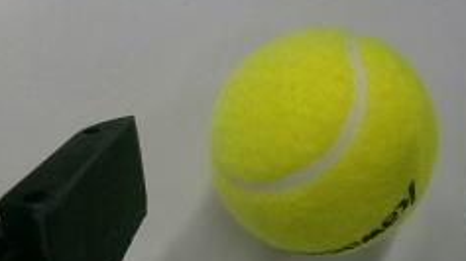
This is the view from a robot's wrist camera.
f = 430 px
1. What does the tennis ball located at (325, 122) measure across?
Roughly 6.0 cm.
2. the depth at the tennis ball located at (325, 122)?
Maybe 9.9 cm.
